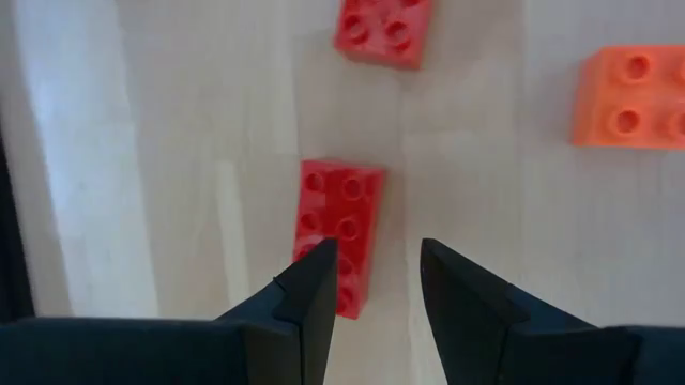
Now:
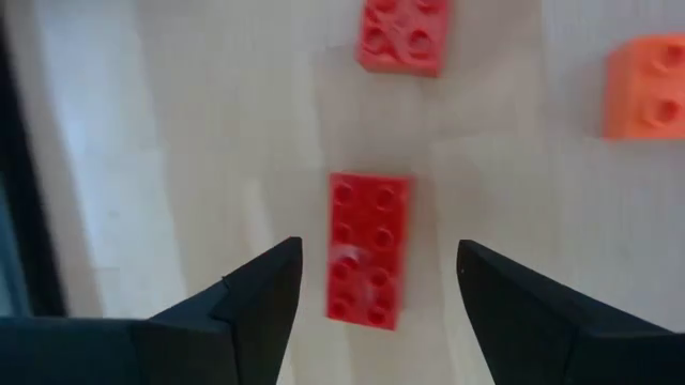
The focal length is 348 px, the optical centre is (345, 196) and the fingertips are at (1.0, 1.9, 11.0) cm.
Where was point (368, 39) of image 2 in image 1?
[348, 27]
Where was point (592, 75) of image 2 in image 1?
[565, 80]
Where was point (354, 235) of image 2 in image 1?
[322, 224]
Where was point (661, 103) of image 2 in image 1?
[624, 113]
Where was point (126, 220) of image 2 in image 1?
[93, 194]
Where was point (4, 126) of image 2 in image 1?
out of view
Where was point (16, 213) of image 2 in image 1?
out of view
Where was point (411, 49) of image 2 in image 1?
[391, 40]
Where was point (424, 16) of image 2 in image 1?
[406, 8]
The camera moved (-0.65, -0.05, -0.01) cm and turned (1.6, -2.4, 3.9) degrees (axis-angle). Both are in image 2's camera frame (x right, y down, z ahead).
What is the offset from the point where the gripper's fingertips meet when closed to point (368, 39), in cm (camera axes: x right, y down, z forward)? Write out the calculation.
Match in image 1: (348, 27)
Lens distortion: small
Corrected for the turn = (348, 27) rotated by (-1.6, 2.4, -3.9) degrees = (351, 38)
Disparity in x = 351 - 368 = -17 px
Pixels from centre = 351 - 345 = 6 px
Depth = (focal length * move right - pixels from centre * move ahead) / disparity = (348 * (-0.65) - 6 * (-0.01)) / (-17) = (-226.2 - (-0.06)) / (-17) = -226.14 / (-17) = 13.3 cm
Right of the camera = (x - centre x) * depth / focal length = (368 - 345) * 13.3 / 348 = 0.9 cm
Down from the camera = (y - centre y) * depth / focal length = (39 - 196) * 13.3 / 348 = -6.0 cm
From the fingertips = (right, down, depth) - fingertips = (0.9, -6.0, 13.3) - (1.0, 1.9, 11.0) = (-0.1, -7.9, 2.3) cm
Would the fingertips close on that exact spot? no
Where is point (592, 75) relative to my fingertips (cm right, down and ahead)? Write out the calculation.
Match in image 1: (565, 80)
Lens distortion: small
Corrected for the turn = (565, 80) rotated by (-1.6, 2.4, -3.9) degrees = (575, 72)
Disparity in x = 575 - 592 = -17 px
Pixels from centre = 575 - 345 = 230 px
Depth = (focal length * move right - pixels from centre * move ahead) / disparity = (348 * (-0.65) - 230 * (-0.01)) / (-17) = (-226.2 - (-2.3)) / (-17) = -223.9 / (-17) = 13.2 cm
Right of the camera: about 9.5 cm
Down from the camera: about -4.7 cm
From the fingertips = (right, down, depth) - fingertips = (9.5, -4.7, 13.2) - (1.0, 1.9, 11.0) = (8.5, -6.6, 2.2) cm
Would the fingertips close on that exact spot? no
